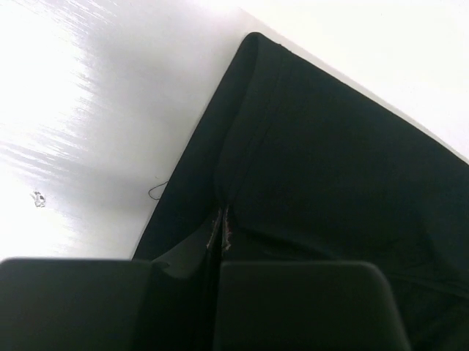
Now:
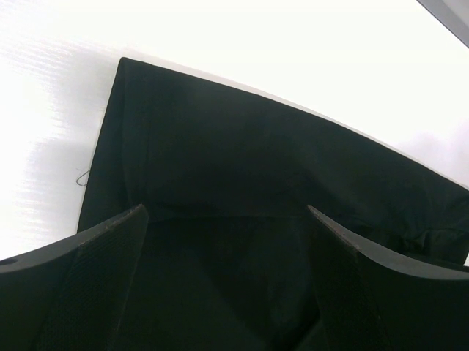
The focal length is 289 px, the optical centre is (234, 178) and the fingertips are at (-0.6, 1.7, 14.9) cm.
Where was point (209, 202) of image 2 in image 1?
[299, 245]
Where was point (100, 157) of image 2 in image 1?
[184, 170]
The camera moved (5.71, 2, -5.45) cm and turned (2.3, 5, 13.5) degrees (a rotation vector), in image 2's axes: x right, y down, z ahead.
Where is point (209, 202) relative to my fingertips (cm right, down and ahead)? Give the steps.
Same point in image 1: (299, 245)
Lens distortion: small
Without the rotation = (299, 245) rotated by (-2.3, -5, -13.5) degrees = (289, 242)
Parallax in x = 289 − 209 = 80 px
Pixels from centre = 289 − 234 = 55 px
Depth = (focal length × move right − pixels from centre × move ahead) / parallax = (289 × 5.71 − 55 × (-5.45)) / 80 = (1650.19 − (-299.75)) / 80 = 1949.94 / 80 = 24.4 cm
Right of the camera = (x − centre x) × depth / focal length = (209 − 234) × 24.4 / 289 = -2.1 cm
Down from the camera = (y − centre y) × depth / focal length = (202 − 178) × 24.4 / 289 = 2.0 cm
From the fingertips = (right, down, depth) − fingertips = (-2.1, 2.0, 24.4) − (-0.6, 1.7, 14.9) = (-1.5, 0.3, 9.5) cm
If I closed now, would that point be between the fingertips? no
